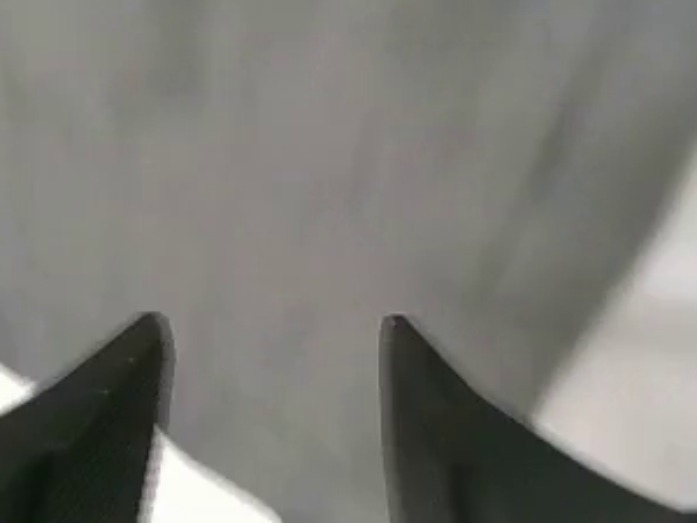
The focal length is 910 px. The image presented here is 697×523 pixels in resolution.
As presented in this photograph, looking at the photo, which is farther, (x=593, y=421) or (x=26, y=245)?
(x=26, y=245)

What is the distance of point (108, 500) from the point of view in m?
0.105

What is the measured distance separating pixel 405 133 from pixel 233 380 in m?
0.118

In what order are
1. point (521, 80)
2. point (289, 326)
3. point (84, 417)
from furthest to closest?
point (289, 326) > point (521, 80) > point (84, 417)

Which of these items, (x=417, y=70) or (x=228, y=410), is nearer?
(x=417, y=70)

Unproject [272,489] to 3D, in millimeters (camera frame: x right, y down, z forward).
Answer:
(-28, 84, 338)

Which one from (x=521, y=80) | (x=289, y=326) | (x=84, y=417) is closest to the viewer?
(x=84, y=417)

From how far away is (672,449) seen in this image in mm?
284

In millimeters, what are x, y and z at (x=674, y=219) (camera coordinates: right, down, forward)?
(91, -12, 259)

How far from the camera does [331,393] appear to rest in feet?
1.057

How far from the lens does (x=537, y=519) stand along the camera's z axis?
72mm

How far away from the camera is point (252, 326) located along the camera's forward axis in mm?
324

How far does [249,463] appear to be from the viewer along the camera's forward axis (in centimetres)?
34.3

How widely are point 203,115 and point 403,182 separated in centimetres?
7.2

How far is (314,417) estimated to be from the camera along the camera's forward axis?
1.074 feet

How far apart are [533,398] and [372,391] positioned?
0.177ft

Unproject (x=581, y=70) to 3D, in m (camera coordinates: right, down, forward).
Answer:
(0.064, -0.053, 0.252)

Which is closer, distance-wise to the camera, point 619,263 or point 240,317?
point 619,263

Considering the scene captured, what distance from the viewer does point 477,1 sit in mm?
253

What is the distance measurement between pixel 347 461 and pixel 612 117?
0.485 ft

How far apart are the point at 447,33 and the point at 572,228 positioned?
0.068 metres

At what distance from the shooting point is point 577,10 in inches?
9.67

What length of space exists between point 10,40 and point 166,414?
5.96 inches
